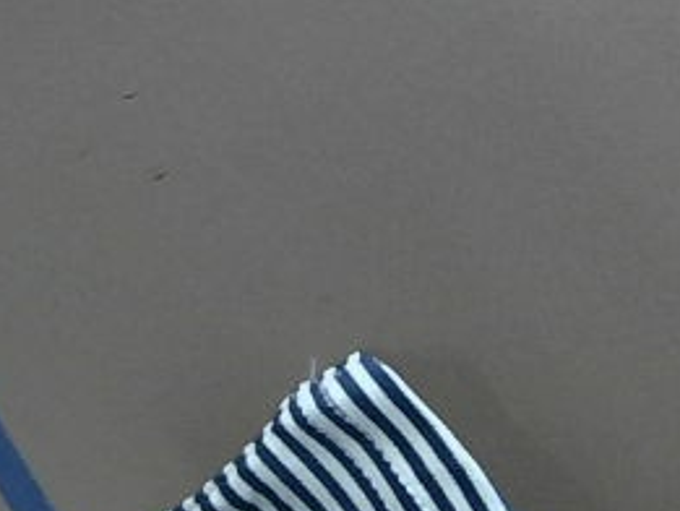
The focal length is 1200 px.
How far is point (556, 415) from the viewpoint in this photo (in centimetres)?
26.2

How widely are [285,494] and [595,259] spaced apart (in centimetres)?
8.5

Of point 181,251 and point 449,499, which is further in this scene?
point 181,251

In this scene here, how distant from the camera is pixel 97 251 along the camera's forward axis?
11.40 inches

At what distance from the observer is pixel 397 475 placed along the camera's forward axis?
264 mm

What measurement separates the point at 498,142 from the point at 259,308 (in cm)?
6.6

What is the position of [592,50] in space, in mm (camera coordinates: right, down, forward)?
(54, -44, 261)

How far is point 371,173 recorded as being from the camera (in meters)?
0.27

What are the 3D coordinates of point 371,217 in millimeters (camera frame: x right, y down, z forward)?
(7, -9, 273)

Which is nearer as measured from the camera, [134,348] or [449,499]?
[449,499]

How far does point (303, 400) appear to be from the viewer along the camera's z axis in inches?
10.63

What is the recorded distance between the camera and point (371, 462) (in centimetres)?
26.6

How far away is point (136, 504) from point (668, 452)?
12.1 centimetres

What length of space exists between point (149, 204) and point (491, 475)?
100mm

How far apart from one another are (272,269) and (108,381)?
0.161 feet

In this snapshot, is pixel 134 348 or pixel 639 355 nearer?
pixel 639 355

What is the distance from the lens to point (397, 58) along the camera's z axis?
0.27 metres

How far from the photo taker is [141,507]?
285 millimetres

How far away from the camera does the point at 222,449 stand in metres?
0.28

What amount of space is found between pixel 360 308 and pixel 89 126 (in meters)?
0.08

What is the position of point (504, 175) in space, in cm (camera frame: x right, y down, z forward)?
(3.6, -1.7, 26.5)
